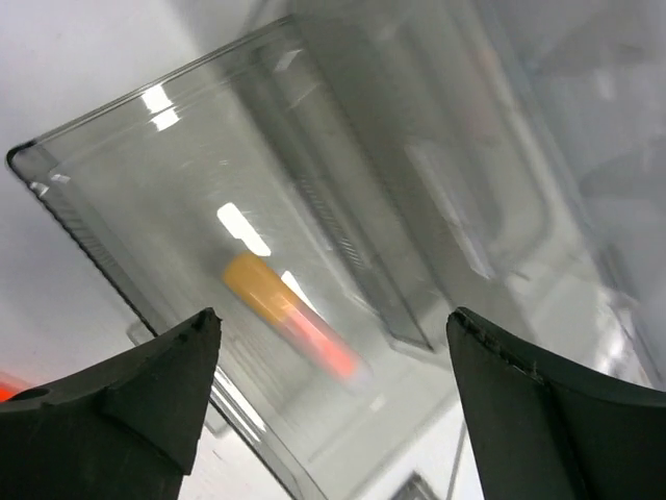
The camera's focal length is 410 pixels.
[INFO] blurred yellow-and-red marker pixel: (292, 318)
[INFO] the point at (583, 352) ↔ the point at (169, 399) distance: 0.502 metres
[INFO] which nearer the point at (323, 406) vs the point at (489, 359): the point at (489, 359)
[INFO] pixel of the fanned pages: no fanned pages in this image
